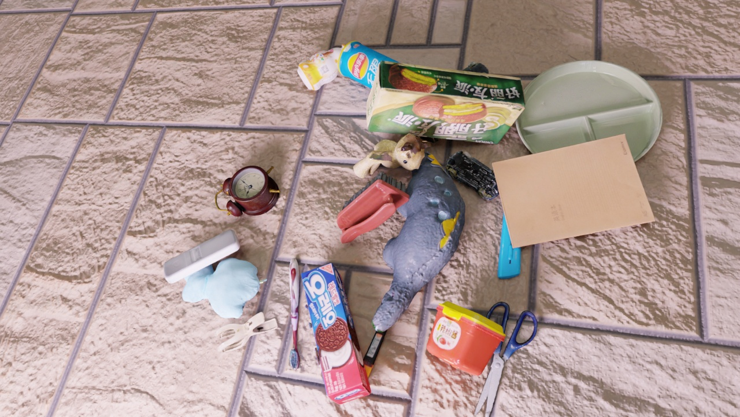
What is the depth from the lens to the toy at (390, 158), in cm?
89.6
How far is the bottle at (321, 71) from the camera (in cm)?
106.0
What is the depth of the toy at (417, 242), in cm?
84.6
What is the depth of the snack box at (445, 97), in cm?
87.4
